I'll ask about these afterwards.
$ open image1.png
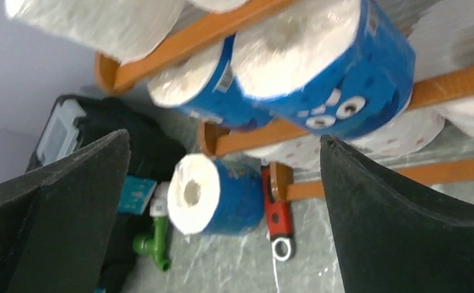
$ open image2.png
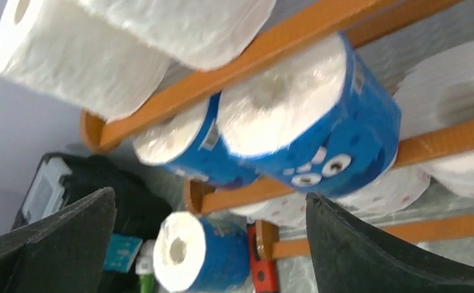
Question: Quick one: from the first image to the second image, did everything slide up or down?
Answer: down

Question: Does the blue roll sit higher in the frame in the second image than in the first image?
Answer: no

